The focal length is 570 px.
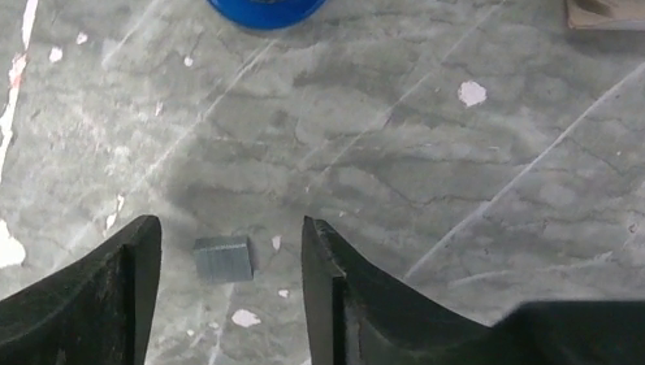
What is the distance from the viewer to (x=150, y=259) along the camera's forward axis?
14.9 cm

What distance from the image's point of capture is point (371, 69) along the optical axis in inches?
5.96

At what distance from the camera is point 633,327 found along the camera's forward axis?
0.04 m

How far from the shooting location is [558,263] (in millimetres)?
177

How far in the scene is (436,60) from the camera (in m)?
0.15

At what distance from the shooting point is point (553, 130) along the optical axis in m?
0.16

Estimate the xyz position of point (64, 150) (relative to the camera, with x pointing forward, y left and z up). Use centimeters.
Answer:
(15.3, 7.4, 0.9)

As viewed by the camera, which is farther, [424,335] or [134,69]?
[134,69]

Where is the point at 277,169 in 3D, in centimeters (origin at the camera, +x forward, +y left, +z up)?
(16.0, 1.3, 0.4)

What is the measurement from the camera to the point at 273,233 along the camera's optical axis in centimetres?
16.7

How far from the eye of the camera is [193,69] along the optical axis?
0.484ft

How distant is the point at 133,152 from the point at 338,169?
0.06m

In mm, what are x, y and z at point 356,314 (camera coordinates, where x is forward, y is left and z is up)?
(85, -5, -20)

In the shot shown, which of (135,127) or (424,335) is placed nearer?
(424,335)

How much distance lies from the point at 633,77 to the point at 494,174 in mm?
43

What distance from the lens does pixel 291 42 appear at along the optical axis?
147 millimetres

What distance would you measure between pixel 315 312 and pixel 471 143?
67 mm

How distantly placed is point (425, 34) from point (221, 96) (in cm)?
5.6

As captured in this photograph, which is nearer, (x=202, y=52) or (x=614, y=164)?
(x=202, y=52)

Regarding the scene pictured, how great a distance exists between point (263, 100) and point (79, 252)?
7.4 centimetres

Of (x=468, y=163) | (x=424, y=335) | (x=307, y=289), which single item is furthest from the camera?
(x=468, y=163)

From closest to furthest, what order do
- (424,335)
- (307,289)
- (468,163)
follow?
1. (424,335)
2. (307,289)
3. (468,163)

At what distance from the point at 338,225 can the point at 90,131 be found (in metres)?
0.08
